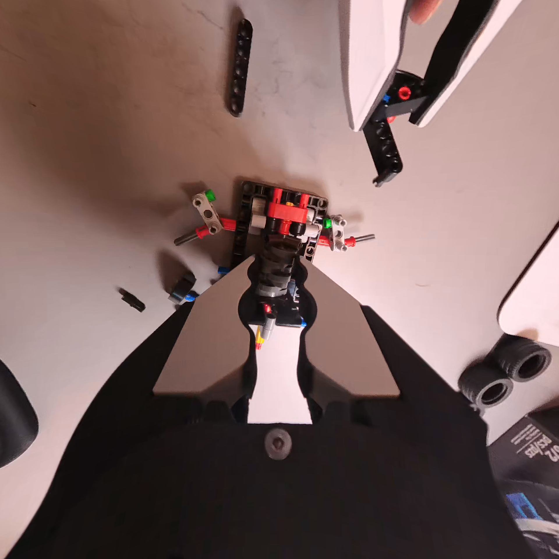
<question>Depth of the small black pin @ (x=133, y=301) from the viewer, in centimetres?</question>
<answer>16.2</answer>
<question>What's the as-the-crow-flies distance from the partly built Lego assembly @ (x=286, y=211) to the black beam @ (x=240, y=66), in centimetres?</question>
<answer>7.6</answer>
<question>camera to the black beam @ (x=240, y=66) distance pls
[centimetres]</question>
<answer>12.2</answer>
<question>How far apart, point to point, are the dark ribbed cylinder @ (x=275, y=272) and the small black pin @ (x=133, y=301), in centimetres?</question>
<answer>10.4</answer>
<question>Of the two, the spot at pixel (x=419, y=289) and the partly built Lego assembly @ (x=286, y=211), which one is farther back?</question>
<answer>spot at pixel (x=419, y=289)</answer>
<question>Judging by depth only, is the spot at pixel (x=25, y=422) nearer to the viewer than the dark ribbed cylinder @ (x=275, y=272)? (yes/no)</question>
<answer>no</answer>
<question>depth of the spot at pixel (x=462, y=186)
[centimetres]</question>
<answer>17.3</answer>
